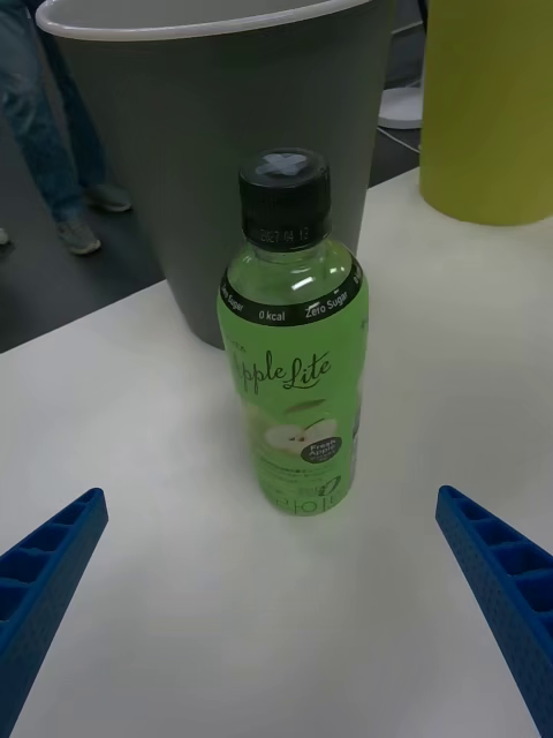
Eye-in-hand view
(1) Give the depth of point column 419, row 97 relative to the camera. Give it in inches.
Solution: 92.7 in
(2) What distance separates point column 137, row 278 from point column 164, row 92, in inches?
Solution: 59.7 in
(3) Depth of the bottle at column 296, row 346 from the viewer, in inches?
Solution: 6.6 in
(4) How much distance separates the camera from point column 165, row 187, in inches?
Solution: 10.4 in
